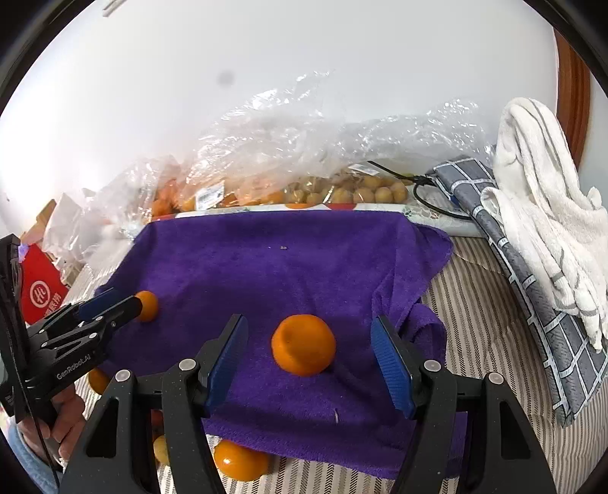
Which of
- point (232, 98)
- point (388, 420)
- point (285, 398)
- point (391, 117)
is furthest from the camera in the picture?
point (232, 98)

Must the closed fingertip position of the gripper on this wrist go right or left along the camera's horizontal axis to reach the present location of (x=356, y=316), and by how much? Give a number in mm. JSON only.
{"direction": "right", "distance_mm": 37}

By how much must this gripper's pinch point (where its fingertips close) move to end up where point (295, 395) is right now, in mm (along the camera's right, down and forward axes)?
(-10, 57, 12)

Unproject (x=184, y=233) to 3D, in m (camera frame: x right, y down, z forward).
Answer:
(-0.158, -0.031, 0.268)

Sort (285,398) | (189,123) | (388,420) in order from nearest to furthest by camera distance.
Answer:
(388,420) → (285,398) → (189,123)

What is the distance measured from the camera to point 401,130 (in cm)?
20.5

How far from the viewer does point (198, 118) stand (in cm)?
31.1

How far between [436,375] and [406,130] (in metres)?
0.229

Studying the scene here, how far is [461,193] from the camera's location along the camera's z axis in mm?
196

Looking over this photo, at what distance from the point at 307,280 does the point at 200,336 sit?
10.9 cm

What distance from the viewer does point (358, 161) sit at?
227 millimetres

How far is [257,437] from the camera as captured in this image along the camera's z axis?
97 millimetres

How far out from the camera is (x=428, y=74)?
22.1 centimetres

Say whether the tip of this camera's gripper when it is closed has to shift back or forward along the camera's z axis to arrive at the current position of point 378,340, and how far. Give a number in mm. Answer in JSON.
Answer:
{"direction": "back", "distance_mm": 27}

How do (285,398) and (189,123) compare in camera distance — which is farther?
(189,123)

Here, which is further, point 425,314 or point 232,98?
point 232,98

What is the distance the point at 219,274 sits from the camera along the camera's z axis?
23.3cm

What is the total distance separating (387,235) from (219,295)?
0.555 feet

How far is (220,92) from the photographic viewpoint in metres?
0.278

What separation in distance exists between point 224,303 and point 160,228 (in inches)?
6.48

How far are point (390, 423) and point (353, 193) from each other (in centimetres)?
24.7

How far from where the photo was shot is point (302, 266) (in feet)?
0.733

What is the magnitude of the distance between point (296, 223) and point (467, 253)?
0.616 ft

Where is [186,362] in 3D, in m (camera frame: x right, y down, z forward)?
(-0.045, 0.038, 0.072)

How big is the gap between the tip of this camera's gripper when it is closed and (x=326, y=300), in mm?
65

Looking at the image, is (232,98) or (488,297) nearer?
(488,297)

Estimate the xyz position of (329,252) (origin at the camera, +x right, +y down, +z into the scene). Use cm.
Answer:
(2.1, -0.6, 23.0)
